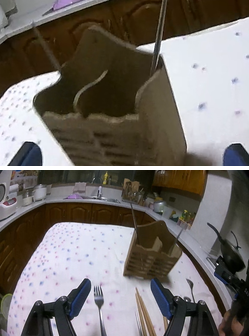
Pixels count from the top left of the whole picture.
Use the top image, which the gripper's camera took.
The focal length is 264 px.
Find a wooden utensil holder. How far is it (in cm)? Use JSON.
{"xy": [121, 122], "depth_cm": 24.2}
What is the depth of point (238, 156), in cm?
9.6
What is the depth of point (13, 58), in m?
1.554
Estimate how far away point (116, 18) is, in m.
1.353
